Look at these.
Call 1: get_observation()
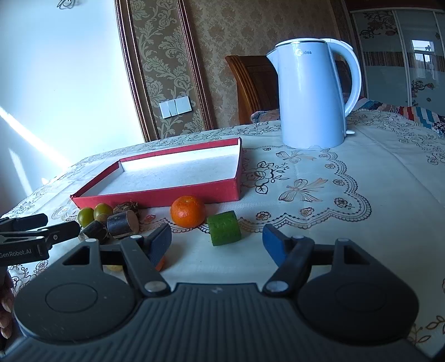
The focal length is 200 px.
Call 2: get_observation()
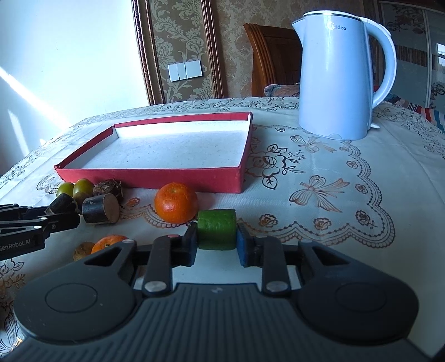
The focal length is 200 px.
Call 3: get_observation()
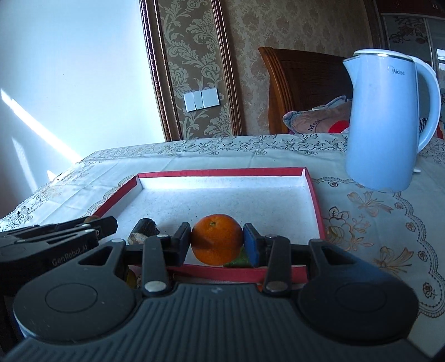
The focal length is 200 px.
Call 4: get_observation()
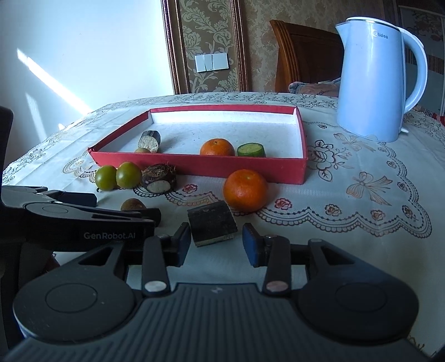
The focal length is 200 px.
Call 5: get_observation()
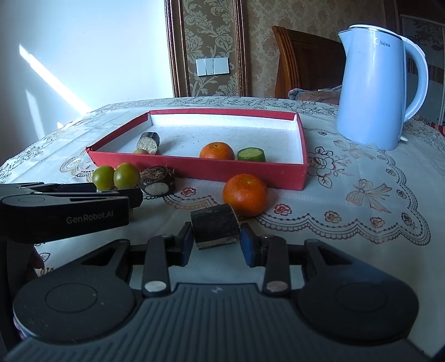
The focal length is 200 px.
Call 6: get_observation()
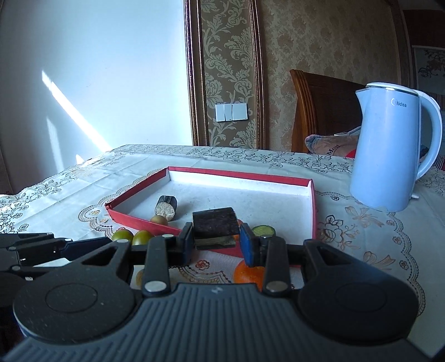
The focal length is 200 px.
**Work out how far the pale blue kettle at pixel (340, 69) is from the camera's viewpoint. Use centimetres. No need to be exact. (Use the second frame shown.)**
26

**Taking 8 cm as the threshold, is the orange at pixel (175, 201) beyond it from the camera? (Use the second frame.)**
yes

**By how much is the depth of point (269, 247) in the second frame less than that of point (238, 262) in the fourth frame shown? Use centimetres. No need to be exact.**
7

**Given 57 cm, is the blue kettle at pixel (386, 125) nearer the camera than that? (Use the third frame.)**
yes

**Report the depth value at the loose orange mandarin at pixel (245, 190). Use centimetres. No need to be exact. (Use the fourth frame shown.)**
18

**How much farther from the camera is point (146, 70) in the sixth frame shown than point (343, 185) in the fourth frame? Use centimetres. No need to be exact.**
68

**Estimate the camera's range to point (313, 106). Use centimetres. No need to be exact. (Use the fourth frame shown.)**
46

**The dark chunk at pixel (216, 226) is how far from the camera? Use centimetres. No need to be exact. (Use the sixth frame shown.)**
14

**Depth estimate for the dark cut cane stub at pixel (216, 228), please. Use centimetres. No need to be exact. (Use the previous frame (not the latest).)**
13

